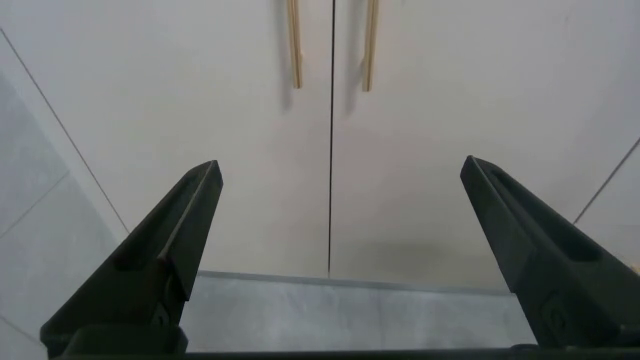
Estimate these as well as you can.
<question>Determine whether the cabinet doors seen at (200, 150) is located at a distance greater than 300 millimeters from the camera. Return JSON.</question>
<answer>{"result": true}</answer>
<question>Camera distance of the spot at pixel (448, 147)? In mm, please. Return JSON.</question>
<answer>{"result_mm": 445}</answer>
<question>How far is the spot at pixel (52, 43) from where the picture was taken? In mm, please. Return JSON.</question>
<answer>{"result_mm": 371}</answer>
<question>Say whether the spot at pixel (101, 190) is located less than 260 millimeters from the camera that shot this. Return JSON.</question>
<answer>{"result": false}</answer>
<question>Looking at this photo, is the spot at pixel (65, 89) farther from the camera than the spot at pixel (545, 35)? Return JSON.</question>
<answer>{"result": true}</answer>
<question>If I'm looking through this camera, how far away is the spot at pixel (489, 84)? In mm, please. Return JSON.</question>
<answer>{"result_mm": 378}</answer>
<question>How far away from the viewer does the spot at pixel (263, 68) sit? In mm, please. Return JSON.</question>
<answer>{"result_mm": 379}</answer>
